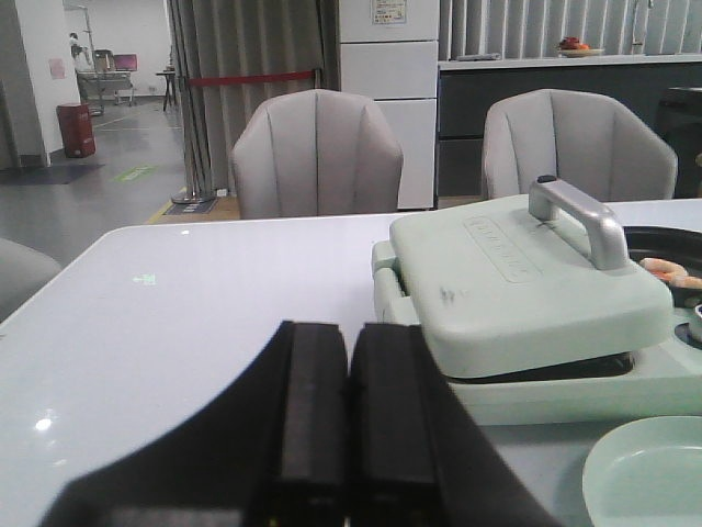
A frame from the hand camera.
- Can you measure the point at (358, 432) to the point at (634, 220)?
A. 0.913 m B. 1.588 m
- A. 0.913 m
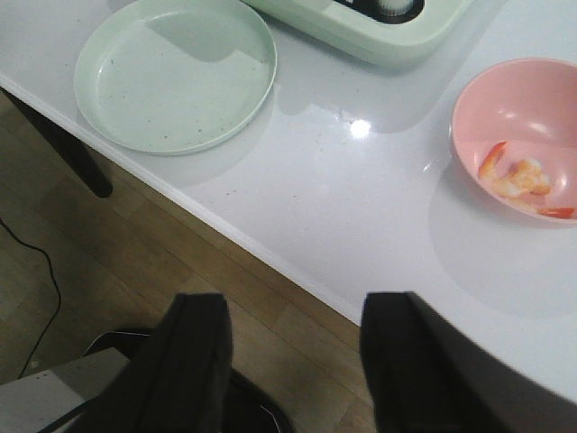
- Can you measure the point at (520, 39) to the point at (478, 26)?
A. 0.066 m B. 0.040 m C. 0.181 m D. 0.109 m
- B. 0.040 m
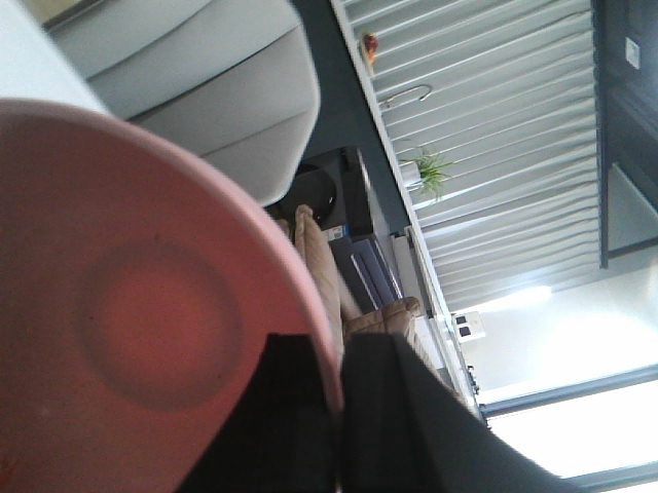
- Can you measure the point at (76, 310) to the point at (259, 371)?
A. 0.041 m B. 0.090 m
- B. 0.090 m
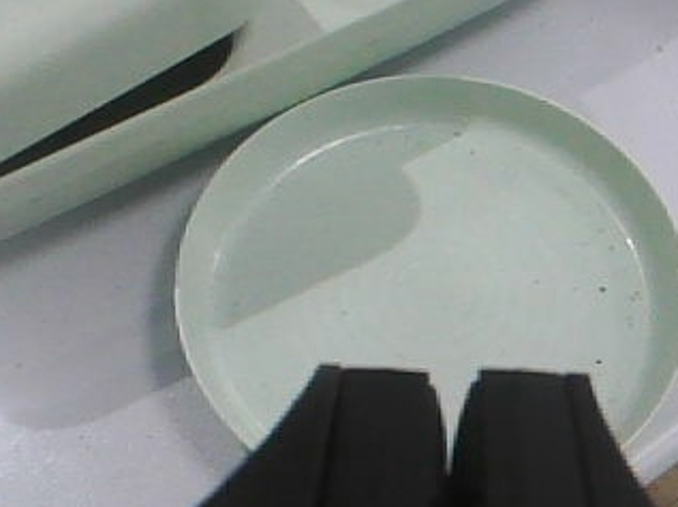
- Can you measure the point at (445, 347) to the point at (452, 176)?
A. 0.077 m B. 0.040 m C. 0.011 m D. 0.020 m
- A. 0.077 m
